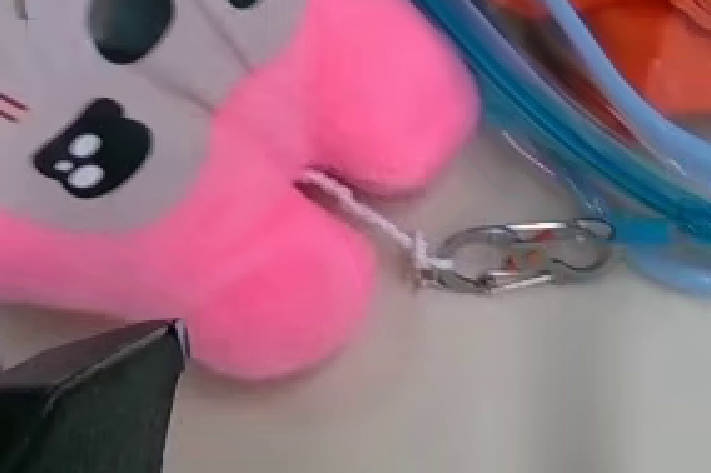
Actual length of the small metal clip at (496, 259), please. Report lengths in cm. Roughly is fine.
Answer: 4
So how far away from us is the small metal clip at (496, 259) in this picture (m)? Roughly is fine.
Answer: 0.19
